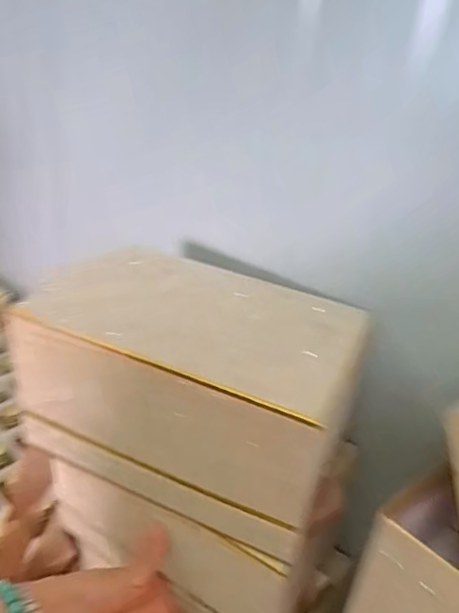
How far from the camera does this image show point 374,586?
312mm

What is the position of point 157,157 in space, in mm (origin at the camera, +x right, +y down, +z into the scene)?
(-152, -315, 1125)

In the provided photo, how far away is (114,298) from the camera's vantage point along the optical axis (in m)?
0.44

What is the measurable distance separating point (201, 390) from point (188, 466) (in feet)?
0.24

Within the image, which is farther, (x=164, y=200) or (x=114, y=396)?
(x=164, y=200)

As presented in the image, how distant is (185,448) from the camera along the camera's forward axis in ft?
1.25

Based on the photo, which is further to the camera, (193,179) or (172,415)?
(193,179)

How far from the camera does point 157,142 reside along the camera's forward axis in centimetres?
108.4

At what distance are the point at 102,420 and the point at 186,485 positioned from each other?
0.267ft

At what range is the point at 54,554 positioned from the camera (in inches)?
22.22

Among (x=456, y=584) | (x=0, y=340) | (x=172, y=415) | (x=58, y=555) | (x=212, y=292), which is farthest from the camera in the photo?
(x=0, y=340)

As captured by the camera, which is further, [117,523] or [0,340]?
[0,340]

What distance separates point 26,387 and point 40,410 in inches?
0.85

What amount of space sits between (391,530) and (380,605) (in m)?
0.05

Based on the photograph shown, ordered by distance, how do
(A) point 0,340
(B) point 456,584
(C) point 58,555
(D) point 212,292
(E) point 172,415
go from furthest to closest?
(A) point 0,340
(C) point 58,555
(D) point 212,292
(E) point 172,415
(B) point 456,584

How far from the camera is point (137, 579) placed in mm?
436

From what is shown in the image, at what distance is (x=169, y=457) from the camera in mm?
392

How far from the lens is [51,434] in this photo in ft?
1.45

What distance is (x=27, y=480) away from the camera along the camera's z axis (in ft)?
2.01

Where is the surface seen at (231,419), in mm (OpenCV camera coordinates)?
(2, 74, 346)

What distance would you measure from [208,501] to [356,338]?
0.545ft

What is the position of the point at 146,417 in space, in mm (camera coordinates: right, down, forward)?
(-60, 81, 386)

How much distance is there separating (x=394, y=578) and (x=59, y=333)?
10.78 inches
